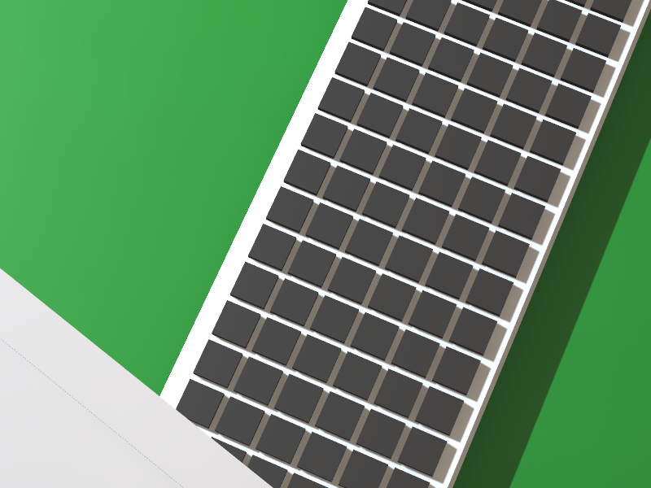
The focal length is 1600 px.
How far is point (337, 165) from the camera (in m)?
0.71
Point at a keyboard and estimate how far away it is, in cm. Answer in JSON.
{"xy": [400, 237], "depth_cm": 70.3}
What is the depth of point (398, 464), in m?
0.68
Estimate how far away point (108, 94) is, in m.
0.74
